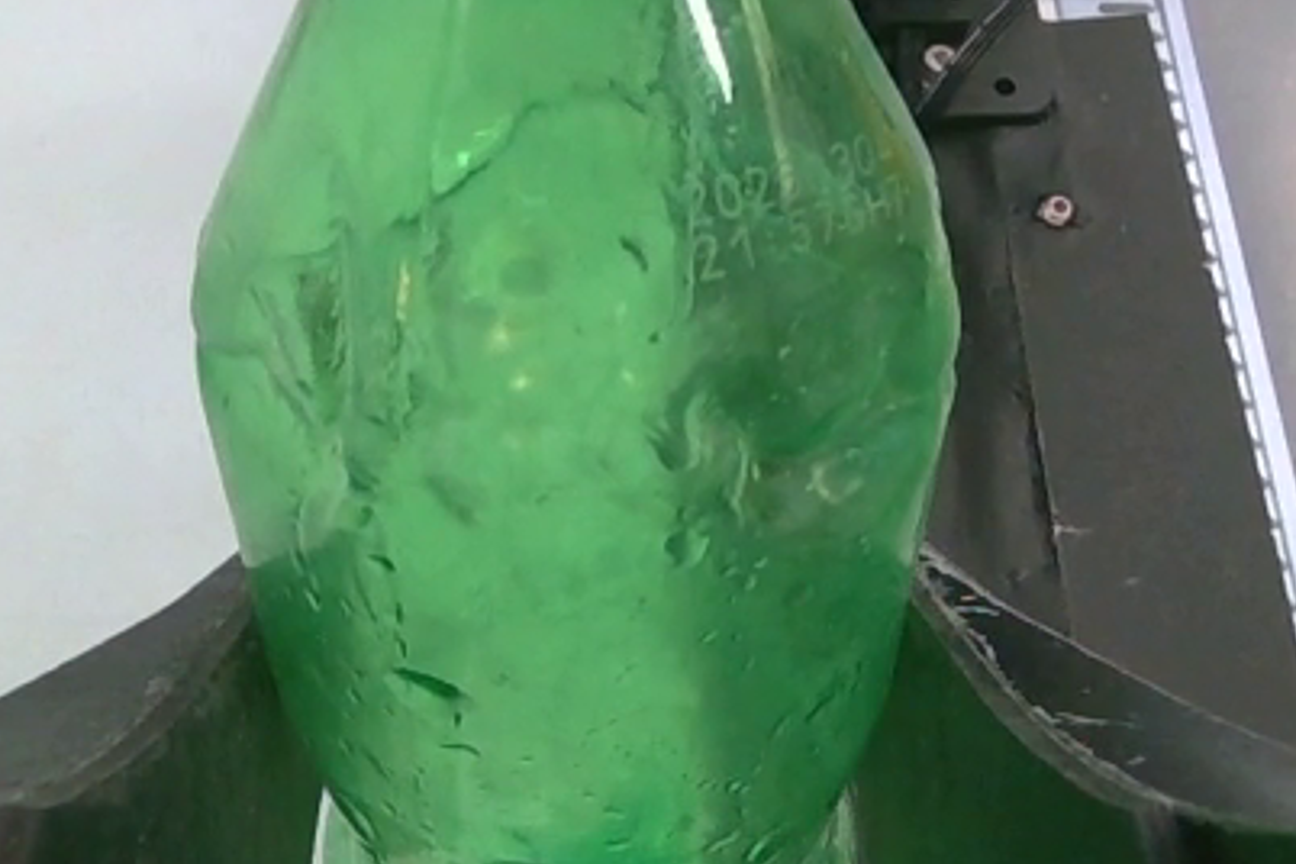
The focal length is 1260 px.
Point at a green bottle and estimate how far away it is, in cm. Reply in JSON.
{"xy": [575, 307], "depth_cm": 8.1}
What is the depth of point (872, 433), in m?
0.09
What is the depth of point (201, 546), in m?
0.33
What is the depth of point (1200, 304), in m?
0.36
